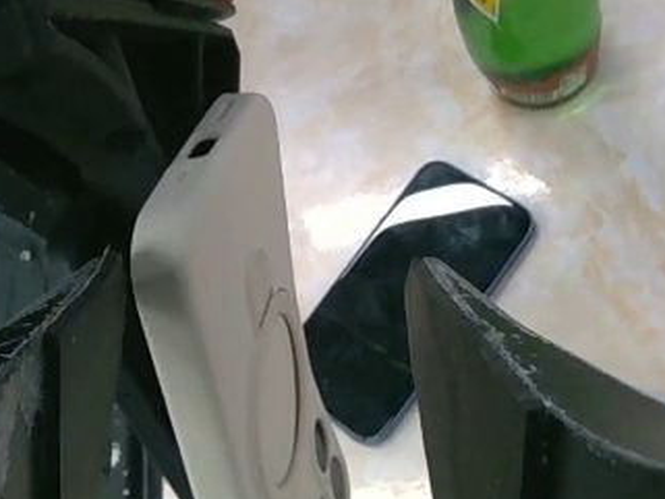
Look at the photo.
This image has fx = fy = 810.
The estimated depth of the spot at (324, 44) from the camera is fifty-one centimetres.
Looking through the camera, the spot at (106, 305) is about thirteen centimetres away.
The scene depth at the spot at (585, 19) is thirty-eight centimetres.
From the lens, the spot at (286, 3) is about fifty-three centimetres away.
The distance from the camera to the spot at (164, 245) is fifteen centimetres.
Between the spot at (355, 386) and the spot at (293, 367), the one that comes first in depth is the spot at (293, 367).
The straight-line distance between the spot at (324, 44) and the spot at (585, 19) is eighteen centimetres.
